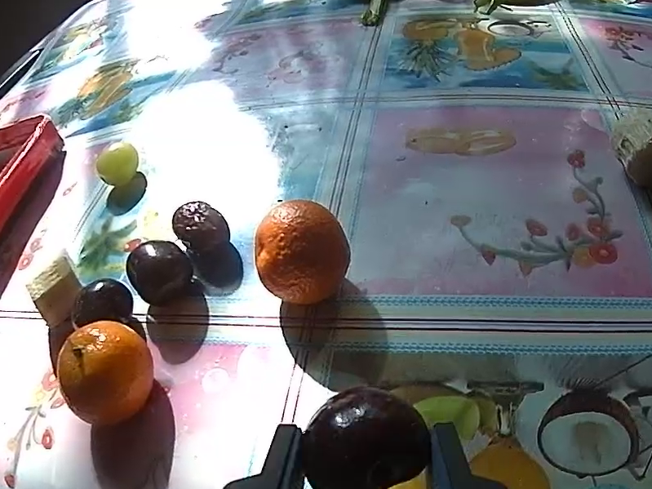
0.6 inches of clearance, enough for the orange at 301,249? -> no
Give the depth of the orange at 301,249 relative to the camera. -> 163 millimetres
